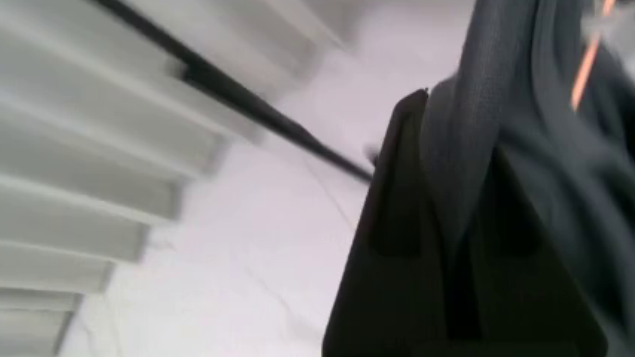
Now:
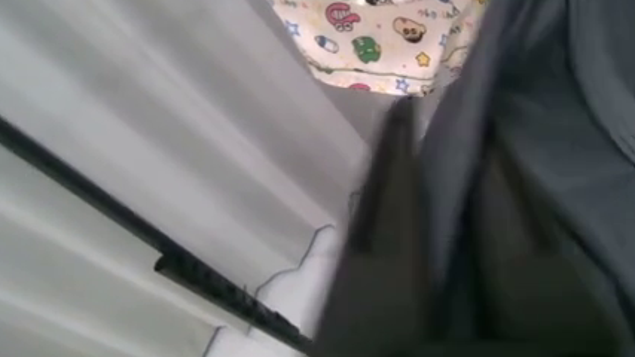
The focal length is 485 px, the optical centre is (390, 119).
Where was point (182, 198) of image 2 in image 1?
[175, 7]
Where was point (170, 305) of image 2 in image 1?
[176, 113]
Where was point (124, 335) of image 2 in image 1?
[135, 139]
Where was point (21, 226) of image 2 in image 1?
[12, 33]
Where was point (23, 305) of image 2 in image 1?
[32, 110]
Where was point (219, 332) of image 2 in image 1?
[225, 138]
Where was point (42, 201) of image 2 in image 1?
[28, 6]
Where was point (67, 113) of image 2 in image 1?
out of view
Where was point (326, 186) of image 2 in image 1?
out of view
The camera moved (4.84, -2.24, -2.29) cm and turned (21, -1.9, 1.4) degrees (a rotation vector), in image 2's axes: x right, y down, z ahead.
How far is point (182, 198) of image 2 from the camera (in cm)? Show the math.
Match in image 1: (175, 7)
Lens distortion: small
Without the rotation = (175, 7) rotated by (-21, 1.9, -1.4) degrees = (197, 192)
Parallax in x = 197 - 182 = 15 px
Pixels from centre = 197 - 390 = -193 px
Depth = (focal length * move right - pixels from centre * move ahead) / parallax = (485 * 4.84 - (-193) * (-2.29)) / 15 = (2347.4 - 441.97) / 15 = 1905.43 / 15 = 127.0 cm
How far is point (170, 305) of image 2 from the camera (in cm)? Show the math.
Match in image 1: (176, 113)
Lens distortion: small
Without the rotation = (176, 113) rotated by (-21, 1.9, -1.4) degrees = (184, 303)
Parallax in x = 184 - 170 = 14 px
Pixels from centre = 184 - 390 = -206 px
Depth = (focal length * move right - pixels from centre * move ahead) / parallax = (485 * 4.84 - (-206) * (-2.29)) / 14 = (2347.4 - 471.74) / 14 = 1875.66 / 14 = 134.0 cm
